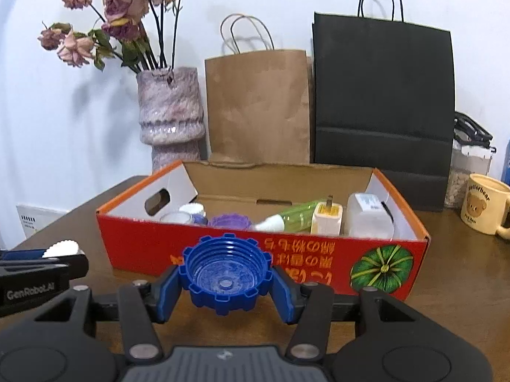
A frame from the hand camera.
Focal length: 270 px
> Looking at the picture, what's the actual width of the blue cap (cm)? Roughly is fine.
5 cm
